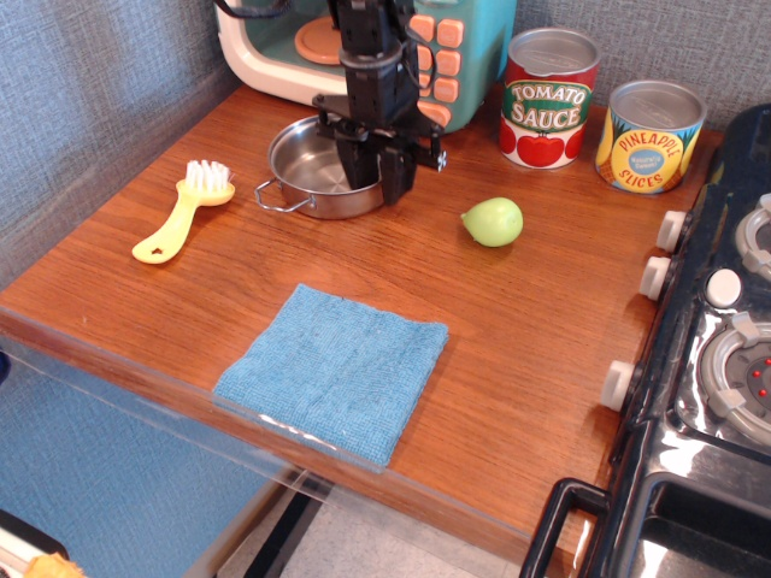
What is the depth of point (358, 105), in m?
0.475
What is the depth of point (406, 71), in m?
0.474
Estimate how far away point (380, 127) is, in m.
0.476
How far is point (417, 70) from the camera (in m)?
0.485
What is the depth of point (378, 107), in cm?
46.6
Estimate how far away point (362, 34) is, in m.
0.437
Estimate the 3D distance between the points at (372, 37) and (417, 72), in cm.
5.7
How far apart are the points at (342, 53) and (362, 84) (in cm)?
2.3
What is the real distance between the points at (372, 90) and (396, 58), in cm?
2.6
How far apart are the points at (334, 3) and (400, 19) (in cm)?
4.1
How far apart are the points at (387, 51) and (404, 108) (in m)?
0.051
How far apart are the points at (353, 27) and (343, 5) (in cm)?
1.4
